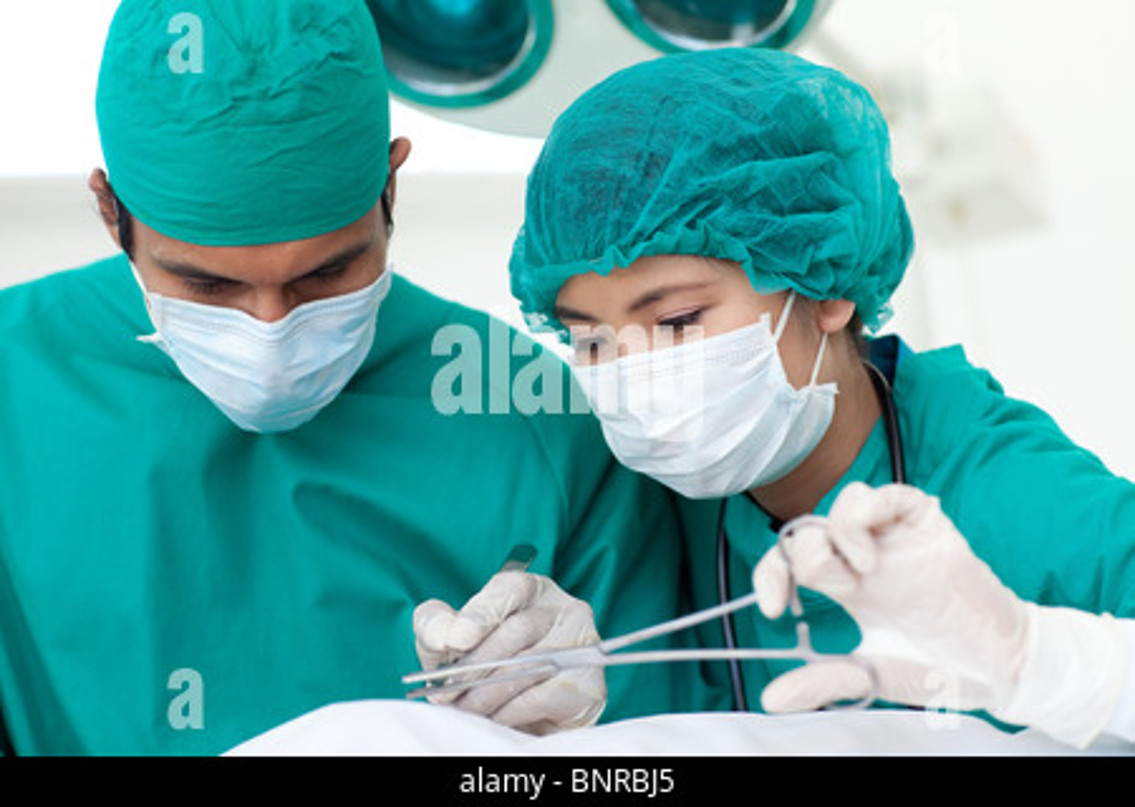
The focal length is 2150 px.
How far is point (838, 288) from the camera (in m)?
1.218
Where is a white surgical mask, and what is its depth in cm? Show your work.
Location: (268, 354)
Opposite edges: (139, 339), (369, 351)
Size in the image = sqrt((369 - 139)^2 + (351 - 339)^2) = 230 px
Actual size: about 13.2 cm
Distance = focal length * actual size / size in the image = 2150 * 13.2 / 230 = 123.4 cm
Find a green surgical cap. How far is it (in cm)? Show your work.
Location: (717, 180)
Opposite edges: (530, 185), (894, 180)
Size in the image = sqrt((894 - 530)^2 + (185 - 180)^2) = 364 px
Actual size: about 20.0 cm
Distance = focal length * actual size / size in the image = 2150 * 20.0 / 364 = 118.1 cm
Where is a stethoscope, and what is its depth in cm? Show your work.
Location: (725, 538)
Opposite edges: (730, 682), (894, 397)
Size in the image = sqrt((894 - 730)^2 + (682 - 397)^2) = 329 px
Actual size: about 19.4 cm
Distance = focal length * actual size / size in the image = 2150 * 19.4 / 329 = 126.8 cm
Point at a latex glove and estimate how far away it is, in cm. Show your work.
Location: (510, 636)
Opposite edges: (422, 603), (606, 702)
Size in the image = sqrt((606 - 422)^2 + (702 - 603)^2) = 209 px
Actual size: about 11.3 cm
Distance = focal length * actual size / size in the image = 2150 * 11.3 / 209 = 116.2 cm
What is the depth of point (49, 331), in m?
1.300
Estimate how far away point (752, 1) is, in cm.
143.2
